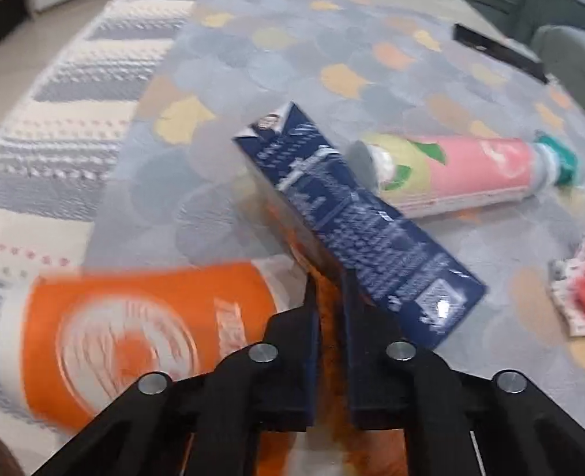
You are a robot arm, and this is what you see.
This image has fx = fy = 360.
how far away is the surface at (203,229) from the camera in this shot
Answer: It's 19.5 centimeters away.
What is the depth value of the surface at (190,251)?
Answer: It's 18.6 centimeters away.
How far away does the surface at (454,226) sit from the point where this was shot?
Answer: Somewhere near 21.6 centimeters.
